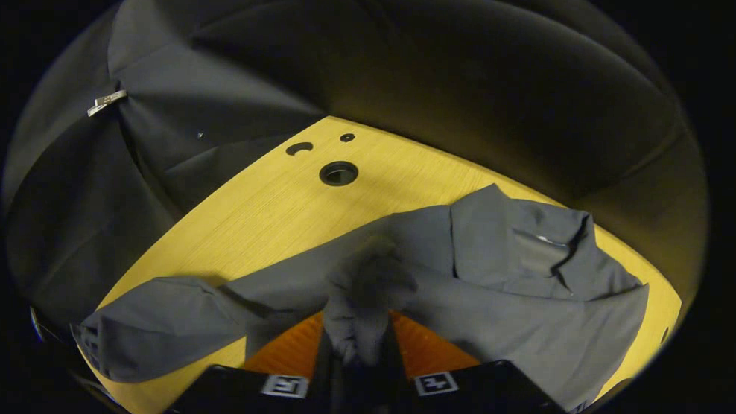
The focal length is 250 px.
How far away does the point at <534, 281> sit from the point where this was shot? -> approx. 190 millimetres
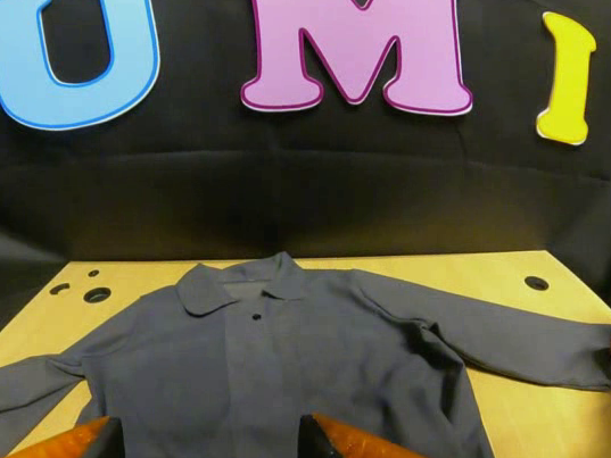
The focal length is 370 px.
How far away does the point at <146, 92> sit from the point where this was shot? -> approx. 458 millimetres
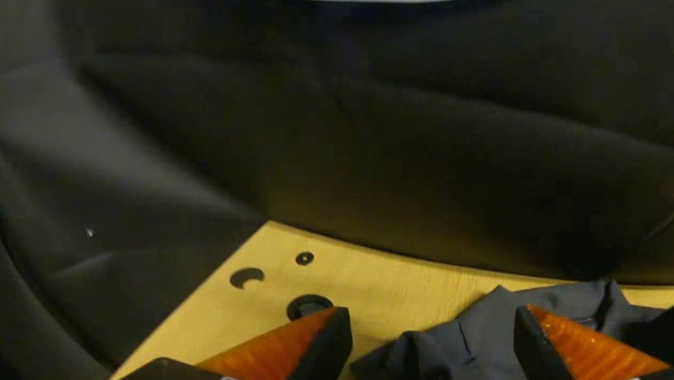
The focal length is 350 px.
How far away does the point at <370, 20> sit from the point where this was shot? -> approx. 194 millimetres
